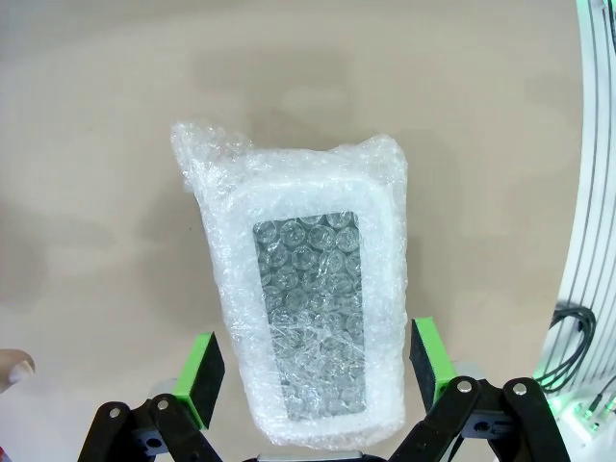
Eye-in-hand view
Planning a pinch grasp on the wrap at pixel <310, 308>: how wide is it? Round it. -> 8 centimetres.
